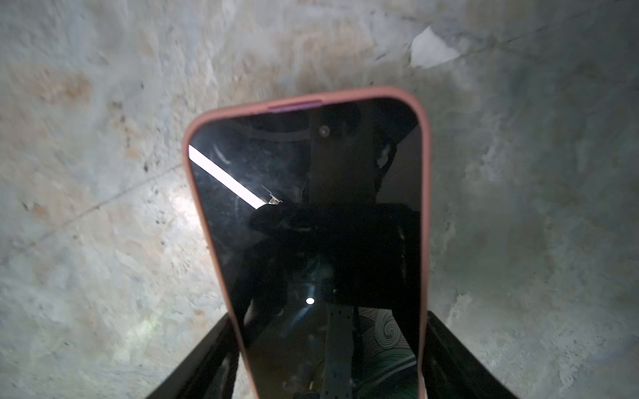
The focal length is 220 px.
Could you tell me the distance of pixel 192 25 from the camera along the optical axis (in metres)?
0.097

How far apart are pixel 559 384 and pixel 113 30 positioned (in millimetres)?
286

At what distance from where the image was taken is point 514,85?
0.100m

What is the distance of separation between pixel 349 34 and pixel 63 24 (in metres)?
0.124

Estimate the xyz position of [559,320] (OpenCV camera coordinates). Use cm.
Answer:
(12.5, 6.3, 12.2)

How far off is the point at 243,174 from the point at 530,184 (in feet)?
0.424

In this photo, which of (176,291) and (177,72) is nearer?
(177,72)

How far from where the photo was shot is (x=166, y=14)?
3.79 inches

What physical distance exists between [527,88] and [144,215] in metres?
0.190

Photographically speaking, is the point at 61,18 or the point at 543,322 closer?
the point at 61,18

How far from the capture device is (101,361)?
0.130 metres

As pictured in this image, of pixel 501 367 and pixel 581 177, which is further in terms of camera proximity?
pixel 501 367

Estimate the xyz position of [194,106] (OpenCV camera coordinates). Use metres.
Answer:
(-0.062, -0.039, 0.103)

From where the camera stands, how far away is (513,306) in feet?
0.396

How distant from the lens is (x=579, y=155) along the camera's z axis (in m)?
0.105

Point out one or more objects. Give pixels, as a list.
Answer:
- phone (311, 224)

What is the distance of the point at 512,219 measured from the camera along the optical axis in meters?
0.112

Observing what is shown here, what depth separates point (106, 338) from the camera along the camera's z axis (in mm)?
127
